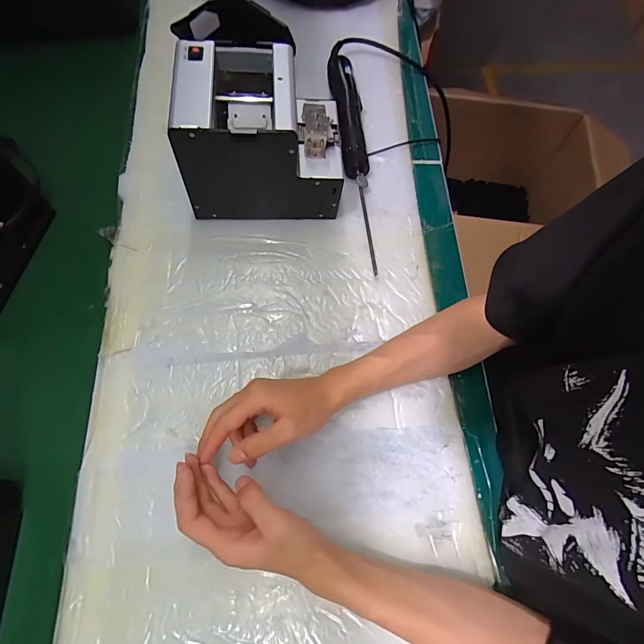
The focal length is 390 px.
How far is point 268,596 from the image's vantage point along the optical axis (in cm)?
35.0

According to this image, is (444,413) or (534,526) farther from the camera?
(444,413)

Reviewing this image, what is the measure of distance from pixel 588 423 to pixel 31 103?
37.19 inches

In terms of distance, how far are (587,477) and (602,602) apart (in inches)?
3.05

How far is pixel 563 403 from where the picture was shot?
12.18 inches

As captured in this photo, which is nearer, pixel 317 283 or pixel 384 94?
pixel 317 283

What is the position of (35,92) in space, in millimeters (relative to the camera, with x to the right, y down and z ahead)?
(-508, -405, 680)

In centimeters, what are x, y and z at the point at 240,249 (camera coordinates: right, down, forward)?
(-10.2, -9.1, 48.3)

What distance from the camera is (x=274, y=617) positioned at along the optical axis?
344 millimetres

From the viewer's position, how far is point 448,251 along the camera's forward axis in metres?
0.512

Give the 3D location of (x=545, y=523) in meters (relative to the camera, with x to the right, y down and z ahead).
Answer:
(0.187, 0.169, 0.325)

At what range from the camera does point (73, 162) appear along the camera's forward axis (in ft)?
2.578

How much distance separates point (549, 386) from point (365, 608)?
23.9cm

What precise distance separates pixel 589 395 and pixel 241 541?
0.937 feet

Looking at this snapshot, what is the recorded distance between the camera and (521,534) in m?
0.325

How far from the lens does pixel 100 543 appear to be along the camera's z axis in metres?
0.352

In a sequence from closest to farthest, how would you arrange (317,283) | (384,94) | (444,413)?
(444,413), (317,283), (384,94)

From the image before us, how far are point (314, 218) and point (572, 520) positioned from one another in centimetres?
40.9

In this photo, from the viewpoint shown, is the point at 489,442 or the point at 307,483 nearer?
the point at 307,483

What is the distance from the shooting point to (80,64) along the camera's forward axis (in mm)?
663

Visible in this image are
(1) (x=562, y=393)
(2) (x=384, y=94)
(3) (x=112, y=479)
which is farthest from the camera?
(2) (x=384, y=94)

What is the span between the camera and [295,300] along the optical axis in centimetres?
46.1

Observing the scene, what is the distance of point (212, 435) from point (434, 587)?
0.233 m
